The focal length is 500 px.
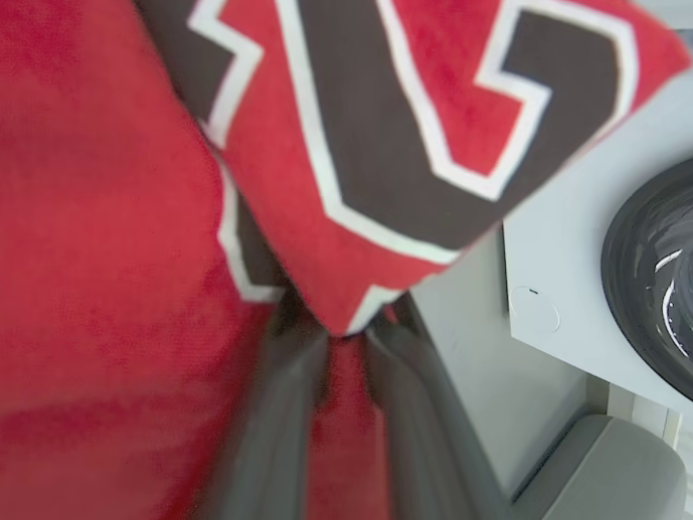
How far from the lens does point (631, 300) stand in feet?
2.382

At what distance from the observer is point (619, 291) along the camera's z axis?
728 mm

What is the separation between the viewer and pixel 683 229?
664 mm

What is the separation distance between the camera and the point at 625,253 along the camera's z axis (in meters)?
0.691

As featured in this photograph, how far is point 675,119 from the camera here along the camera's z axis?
67.3 cm

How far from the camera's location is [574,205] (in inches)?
28.49

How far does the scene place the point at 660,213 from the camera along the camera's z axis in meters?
0.670

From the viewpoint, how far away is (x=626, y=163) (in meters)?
0.718

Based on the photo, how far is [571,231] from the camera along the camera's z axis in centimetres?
74.7
